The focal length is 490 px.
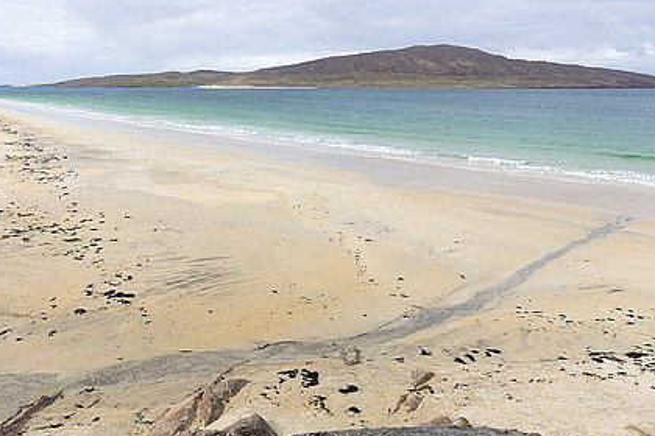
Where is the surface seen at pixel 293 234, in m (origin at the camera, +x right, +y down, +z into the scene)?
(-0.94, 0.47, 13.49)

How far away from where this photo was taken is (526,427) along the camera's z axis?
6021 millimetres

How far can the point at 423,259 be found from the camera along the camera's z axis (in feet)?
40.3

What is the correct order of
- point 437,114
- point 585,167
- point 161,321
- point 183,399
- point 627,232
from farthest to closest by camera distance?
point 437,114 → point 585,167 → point 627,232 → point 161,321 → point 183,399

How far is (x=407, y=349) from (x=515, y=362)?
1671mm

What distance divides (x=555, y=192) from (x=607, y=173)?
8164mm

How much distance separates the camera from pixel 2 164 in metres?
21.4

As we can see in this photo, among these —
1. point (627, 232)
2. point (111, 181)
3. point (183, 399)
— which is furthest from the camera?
point (111, 181)

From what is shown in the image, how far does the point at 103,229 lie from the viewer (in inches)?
505

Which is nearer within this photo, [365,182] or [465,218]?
[465,218]

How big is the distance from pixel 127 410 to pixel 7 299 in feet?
14.5

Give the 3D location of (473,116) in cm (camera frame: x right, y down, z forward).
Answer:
(2137, -1493, 7501)

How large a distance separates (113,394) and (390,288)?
5.90 meters

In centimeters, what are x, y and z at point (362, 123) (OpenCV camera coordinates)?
(404, -1103, 5907)

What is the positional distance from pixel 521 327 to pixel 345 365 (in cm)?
357

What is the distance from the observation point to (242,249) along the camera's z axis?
476 inches

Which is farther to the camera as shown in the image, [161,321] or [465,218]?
[465,218]

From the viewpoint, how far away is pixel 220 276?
10485mm

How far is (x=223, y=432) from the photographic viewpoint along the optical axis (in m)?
5.27

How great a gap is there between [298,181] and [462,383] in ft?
49.5

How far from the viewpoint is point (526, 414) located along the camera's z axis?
631cm

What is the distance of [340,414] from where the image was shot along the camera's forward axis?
6.24m

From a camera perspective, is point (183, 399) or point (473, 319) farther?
point (473, 319)
